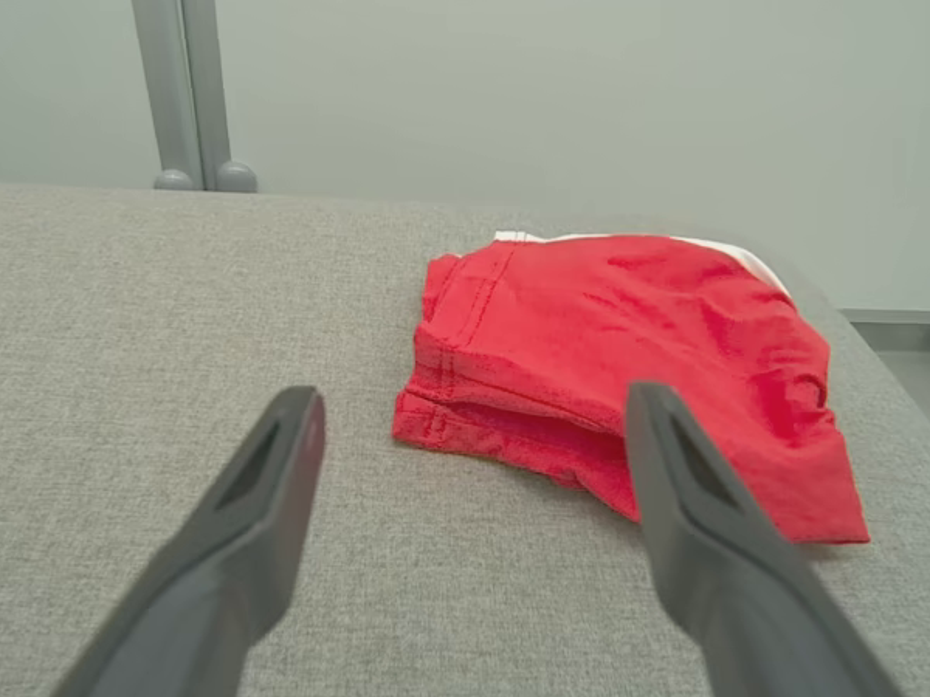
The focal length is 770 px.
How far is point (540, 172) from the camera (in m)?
0.80
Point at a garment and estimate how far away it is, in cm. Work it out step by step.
Location: (574, 315)
Edge pixels: (414, 344), (826, 402)
Apparent size = √((826 - 414)² + (402 - 344)²) = 416 px
Real size ≈ 15.0 cm
Depth = focal length × real size / apparent size = 770 × 15.0 / 416 = 27.8 cm
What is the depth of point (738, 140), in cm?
79.1
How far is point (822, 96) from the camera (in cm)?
76.7
